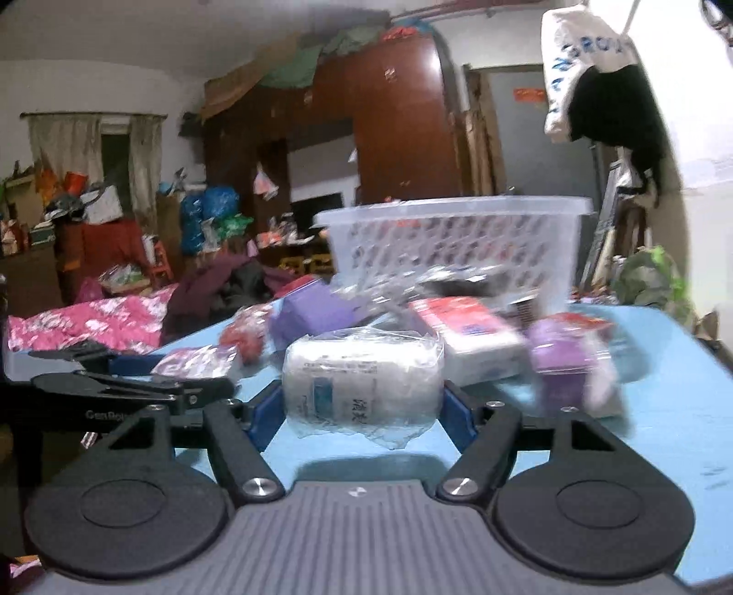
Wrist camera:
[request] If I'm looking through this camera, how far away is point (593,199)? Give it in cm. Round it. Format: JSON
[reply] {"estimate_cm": 208}
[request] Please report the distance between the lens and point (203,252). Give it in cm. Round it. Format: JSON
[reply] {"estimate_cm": 304}
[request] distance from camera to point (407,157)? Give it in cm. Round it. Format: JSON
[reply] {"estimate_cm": 236}
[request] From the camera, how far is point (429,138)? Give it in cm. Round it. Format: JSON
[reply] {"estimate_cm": 224}
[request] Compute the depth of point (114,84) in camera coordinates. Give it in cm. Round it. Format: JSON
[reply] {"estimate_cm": 245}
